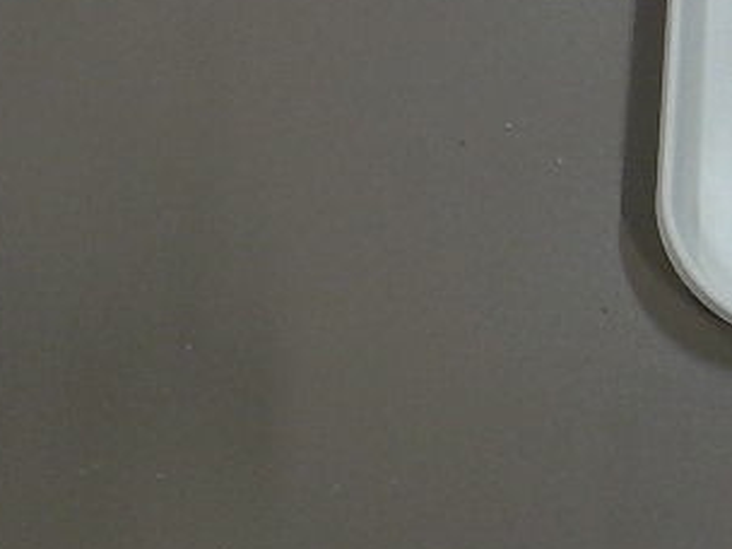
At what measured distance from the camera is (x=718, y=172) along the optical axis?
31.7cm

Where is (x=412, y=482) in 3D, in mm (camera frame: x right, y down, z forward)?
(11, 51, 277)

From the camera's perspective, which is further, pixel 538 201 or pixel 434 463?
pixel 538 201

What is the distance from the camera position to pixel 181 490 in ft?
0.879

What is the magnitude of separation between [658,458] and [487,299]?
2.30 inches

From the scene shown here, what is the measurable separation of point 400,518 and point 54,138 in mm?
132

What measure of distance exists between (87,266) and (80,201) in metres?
0.018

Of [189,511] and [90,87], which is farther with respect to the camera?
[90,87]

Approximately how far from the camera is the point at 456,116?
31.1 centimetres

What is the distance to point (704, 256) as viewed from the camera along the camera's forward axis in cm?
30.7

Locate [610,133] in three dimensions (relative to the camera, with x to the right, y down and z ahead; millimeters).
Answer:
(69, -40, 317)

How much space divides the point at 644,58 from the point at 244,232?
0.130m

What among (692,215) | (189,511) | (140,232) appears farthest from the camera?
(692,215)

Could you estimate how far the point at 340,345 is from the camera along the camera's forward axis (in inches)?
11.22

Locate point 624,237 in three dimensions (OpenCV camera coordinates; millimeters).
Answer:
(71, -10, 307)

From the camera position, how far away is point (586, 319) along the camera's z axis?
0.297 metres

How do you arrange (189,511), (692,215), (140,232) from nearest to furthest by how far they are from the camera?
(189,511)
(140,232)
(692,215)

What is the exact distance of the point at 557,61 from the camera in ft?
1.057

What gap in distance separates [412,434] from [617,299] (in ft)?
0.221

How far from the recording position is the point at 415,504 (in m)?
0.275

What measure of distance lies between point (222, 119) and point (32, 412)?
0.091 meters

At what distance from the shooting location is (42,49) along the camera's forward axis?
29.9 centimetres

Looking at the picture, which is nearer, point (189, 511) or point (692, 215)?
point (189, 511)
